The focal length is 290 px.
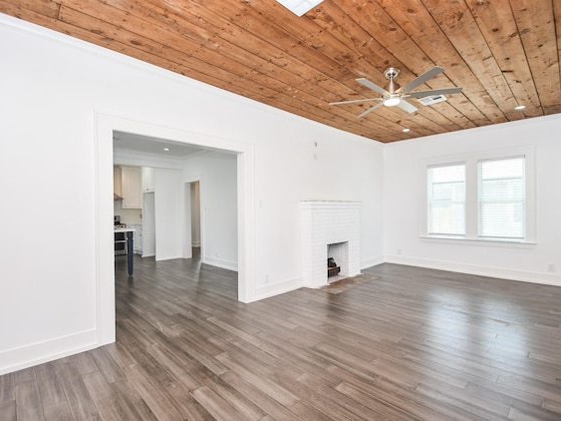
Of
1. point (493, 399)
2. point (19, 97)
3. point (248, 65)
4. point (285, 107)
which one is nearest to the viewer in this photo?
point (493, 399)

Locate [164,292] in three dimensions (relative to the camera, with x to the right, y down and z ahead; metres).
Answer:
(-1.84, 1.32, 4.72)

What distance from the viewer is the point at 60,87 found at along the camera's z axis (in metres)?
2.74

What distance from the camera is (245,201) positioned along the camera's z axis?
4.19 metres

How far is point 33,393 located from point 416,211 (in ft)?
22.1

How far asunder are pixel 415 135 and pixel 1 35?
6.42m

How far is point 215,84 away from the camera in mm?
3683

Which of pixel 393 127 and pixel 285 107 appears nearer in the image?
pixel 285 107

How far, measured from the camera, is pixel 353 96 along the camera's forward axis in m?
3.97

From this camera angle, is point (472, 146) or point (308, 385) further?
point (472, 146)

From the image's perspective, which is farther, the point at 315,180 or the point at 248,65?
the point at 315,180

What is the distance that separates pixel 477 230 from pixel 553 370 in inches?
153

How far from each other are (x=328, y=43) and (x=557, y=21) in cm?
189

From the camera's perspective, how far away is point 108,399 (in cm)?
211

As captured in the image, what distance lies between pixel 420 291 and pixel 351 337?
84.2 inches

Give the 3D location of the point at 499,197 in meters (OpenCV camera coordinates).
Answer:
(4.24, -0.26, 5.45)

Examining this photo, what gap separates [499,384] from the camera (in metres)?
2.14

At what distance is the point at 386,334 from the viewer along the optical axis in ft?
9.95

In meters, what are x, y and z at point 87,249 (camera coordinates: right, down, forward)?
(-1.86, 0.38, 2.87)

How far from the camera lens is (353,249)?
18.8ft

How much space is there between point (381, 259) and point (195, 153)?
5.27 metres

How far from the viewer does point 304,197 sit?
5.06 m

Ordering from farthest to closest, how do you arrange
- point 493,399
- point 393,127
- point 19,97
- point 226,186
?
point 226,186 > point 393,127 > point 19,97 > point 493,399
